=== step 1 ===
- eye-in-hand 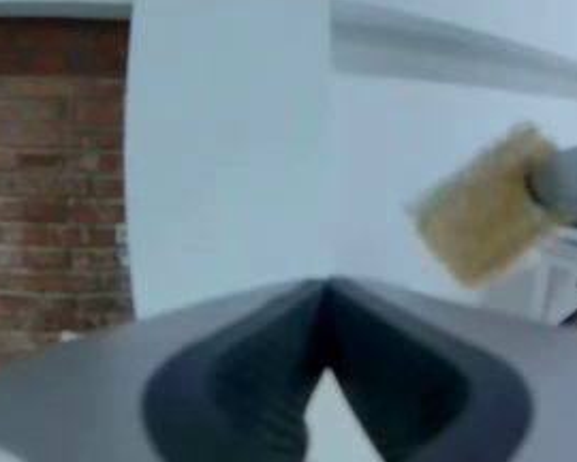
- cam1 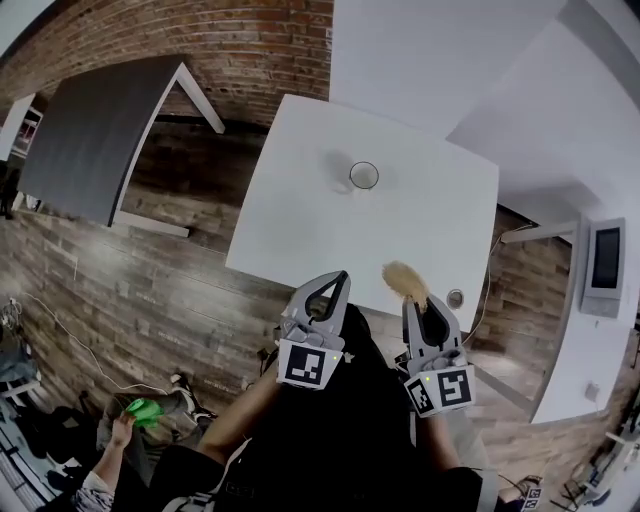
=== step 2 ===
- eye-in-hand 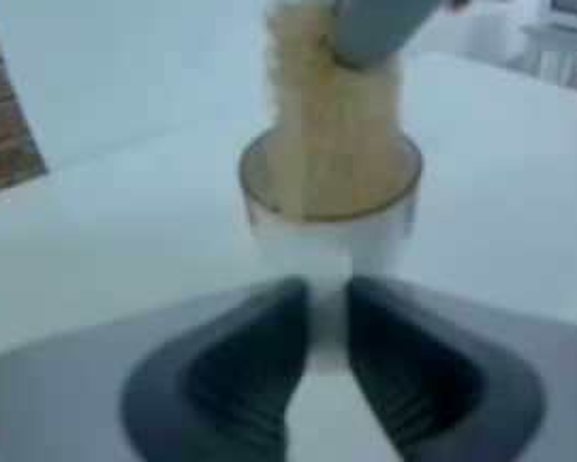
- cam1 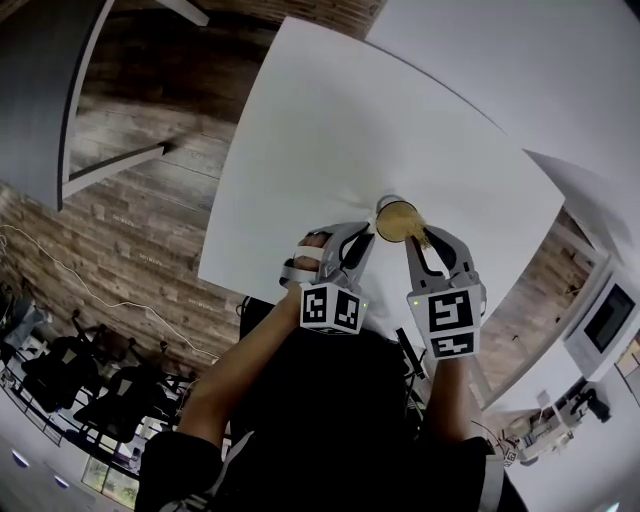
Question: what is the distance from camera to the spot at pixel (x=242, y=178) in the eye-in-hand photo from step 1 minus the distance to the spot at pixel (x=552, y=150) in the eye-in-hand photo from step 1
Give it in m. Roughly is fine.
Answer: 0.48

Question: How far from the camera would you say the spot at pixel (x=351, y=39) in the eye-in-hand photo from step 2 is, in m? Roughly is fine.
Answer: 0.08

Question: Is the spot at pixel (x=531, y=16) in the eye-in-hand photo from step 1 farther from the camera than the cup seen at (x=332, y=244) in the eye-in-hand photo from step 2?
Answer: Yes

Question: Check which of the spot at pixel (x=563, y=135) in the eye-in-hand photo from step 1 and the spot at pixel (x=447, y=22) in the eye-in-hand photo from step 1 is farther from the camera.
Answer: spot at pixel (x=563, y=135) in the eye-in-hand photo from step 1

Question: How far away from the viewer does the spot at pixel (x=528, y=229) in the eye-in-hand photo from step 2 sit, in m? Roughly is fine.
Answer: 0.20

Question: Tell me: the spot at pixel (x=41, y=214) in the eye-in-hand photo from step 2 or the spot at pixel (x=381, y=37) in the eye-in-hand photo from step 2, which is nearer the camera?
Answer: spot at pixel (x=381, y=37) in the eye-in-hand photo from step 2

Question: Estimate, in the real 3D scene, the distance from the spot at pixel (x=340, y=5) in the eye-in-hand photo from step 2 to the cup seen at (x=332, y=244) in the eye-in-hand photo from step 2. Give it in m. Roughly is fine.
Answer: 0.08

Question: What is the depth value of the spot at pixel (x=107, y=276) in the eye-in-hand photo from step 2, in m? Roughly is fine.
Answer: 0.21

